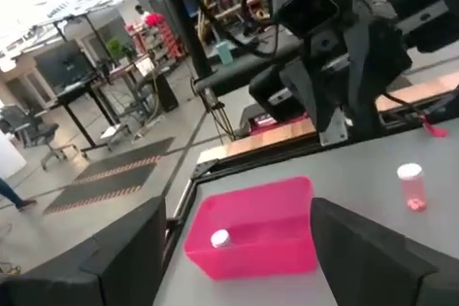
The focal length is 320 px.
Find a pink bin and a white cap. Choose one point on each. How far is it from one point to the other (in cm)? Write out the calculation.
Pink bin: pixel (262, 212), depth ≈ 51.5 cm
White cap: pixel (409, 171), depth ≈ 38.8 cm
Offset across the image ≈ 17.8 cm
Depth offset = 51.5 - 38.8 = 12.7 cm
Distance = √(offset across the image² + depth offset²) = √(17.8² + 12.7²) = 21.9 cm
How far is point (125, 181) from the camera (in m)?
3.170
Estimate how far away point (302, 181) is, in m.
0.468
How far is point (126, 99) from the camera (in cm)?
468.8
